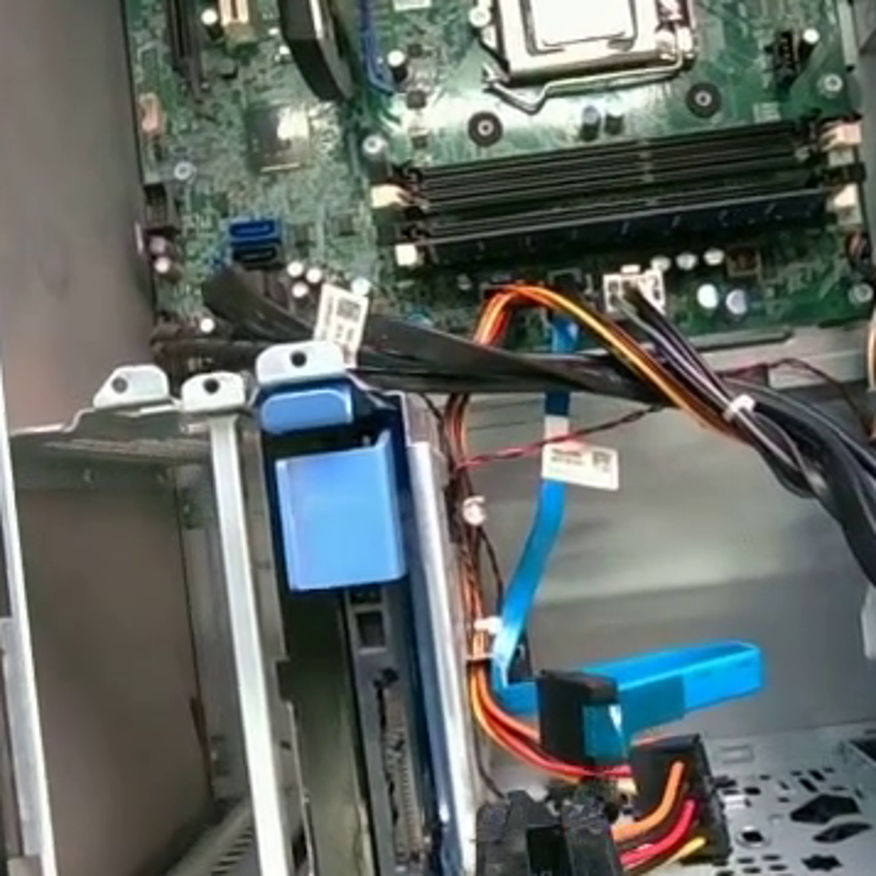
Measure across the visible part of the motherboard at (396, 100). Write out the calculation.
Real size ≈ 24.4 cm
Edge pixels: (136, 100), (852, 100)
Apparent size = 852 - 136 = 716 px
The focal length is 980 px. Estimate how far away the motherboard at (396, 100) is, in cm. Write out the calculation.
Distance = focal length · real size / apparent size = 980 · 24.4 / 716 = 33.4 cm
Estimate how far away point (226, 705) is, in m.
0.34
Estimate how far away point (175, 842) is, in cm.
28.7
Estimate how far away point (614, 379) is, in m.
0.28
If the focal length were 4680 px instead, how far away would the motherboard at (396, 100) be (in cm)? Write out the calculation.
Distance = focal length · real size / apparent size = 4680 · 24.4 / 716 = 159.5 cm
